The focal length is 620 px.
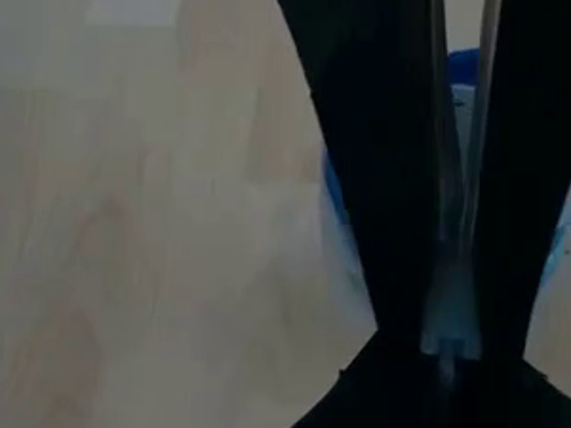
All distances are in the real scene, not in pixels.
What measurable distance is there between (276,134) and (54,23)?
0.406 feet

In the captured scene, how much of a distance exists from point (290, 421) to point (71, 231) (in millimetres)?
118

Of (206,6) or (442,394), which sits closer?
(442,394)

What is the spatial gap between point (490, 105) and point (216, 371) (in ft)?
0.623

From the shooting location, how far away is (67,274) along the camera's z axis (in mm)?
256

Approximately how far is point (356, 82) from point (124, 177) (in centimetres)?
21.5

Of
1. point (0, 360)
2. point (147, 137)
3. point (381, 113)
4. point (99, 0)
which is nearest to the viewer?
point (381, 113)

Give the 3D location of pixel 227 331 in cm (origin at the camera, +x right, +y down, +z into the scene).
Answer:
(-2.1, 4.4, 23.7)

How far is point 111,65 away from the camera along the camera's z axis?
291 mm

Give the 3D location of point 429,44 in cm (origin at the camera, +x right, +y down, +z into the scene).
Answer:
(1.5, -1.8, 6.4)

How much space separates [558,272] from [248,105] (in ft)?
0.479

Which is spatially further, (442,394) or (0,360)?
(0,360)

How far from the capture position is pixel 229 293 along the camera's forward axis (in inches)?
9.57

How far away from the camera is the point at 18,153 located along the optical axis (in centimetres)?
28.1

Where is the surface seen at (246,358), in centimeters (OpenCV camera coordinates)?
(-1.4, 5.4, 23.3)

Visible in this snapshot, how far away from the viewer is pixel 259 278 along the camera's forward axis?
0.243 meters

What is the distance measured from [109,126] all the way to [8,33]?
0.075 meters

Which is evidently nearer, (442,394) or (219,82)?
(442,394)

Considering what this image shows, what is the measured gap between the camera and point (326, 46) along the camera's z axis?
65 millimetres

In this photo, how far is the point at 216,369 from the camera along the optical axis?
0.764ft

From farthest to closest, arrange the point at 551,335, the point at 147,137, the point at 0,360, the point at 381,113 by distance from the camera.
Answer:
the point at 147,137
the point at 0,360
the point at 551,335
the point at 381,113

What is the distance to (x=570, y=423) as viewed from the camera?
0.198 feet

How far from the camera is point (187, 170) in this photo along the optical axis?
10.45 inches
